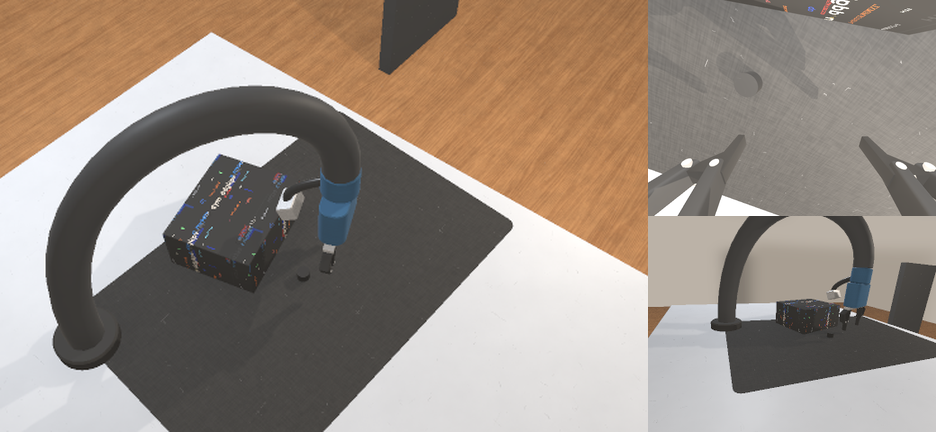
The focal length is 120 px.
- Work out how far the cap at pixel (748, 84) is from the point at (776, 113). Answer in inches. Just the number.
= 1.6
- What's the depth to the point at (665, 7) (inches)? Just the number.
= 3.4
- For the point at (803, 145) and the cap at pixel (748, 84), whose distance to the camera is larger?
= point at (803, 145)
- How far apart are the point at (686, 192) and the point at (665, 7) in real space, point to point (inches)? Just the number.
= 9.2
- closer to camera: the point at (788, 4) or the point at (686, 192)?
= point at (788, 4)
